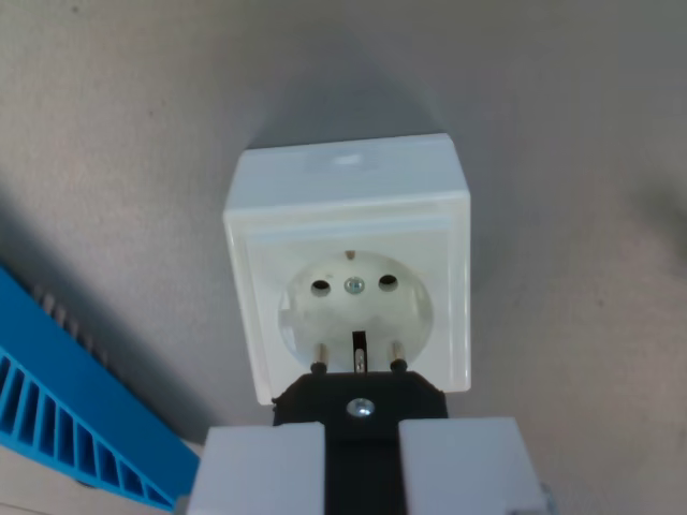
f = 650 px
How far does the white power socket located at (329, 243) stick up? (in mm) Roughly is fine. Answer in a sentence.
As it sits, the white power socket located at (329, 243) is 51 millimetres tall.
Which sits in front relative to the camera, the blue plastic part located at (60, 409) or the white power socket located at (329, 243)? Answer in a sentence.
When the blue plastic part located at (60, 409) and the white power socket located at (329, 243) are compared by distance to the camera, the closer is the white power socket.
